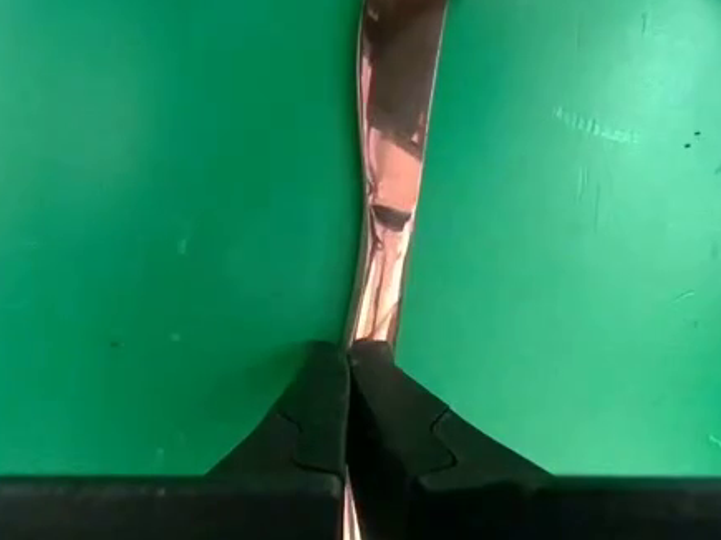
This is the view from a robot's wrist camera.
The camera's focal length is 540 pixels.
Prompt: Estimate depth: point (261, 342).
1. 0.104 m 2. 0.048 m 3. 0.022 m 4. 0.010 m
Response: 1

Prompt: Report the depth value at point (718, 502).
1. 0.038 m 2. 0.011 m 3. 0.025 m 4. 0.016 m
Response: 1

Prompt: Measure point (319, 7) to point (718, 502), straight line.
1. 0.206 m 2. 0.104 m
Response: 2

